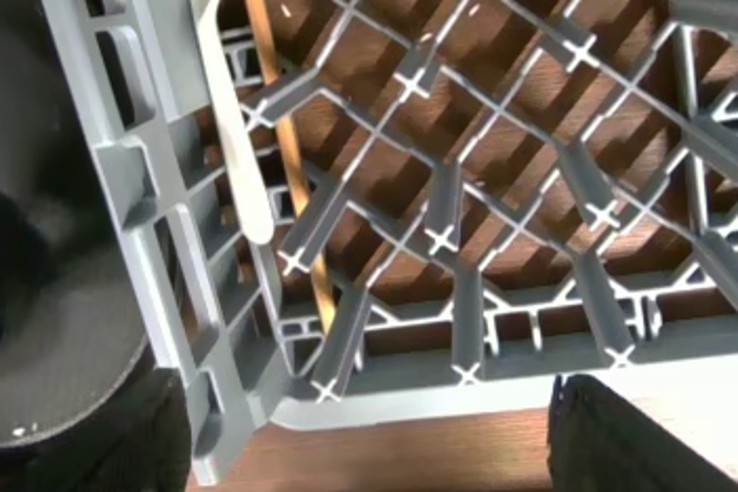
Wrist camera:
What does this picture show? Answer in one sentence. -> A grey plastic rack with a lattice base stands on a brown wood-grain surface, with a long white utensil and a thin wooden stick inside it and a dark round object to its left.
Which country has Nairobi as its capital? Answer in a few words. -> Kenya
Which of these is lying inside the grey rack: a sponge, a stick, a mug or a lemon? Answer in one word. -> Stick
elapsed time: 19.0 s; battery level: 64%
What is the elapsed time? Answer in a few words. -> 19.0 s
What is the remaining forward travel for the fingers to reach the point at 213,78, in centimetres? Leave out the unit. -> 21
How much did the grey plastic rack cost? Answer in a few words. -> Can't tell from the photo
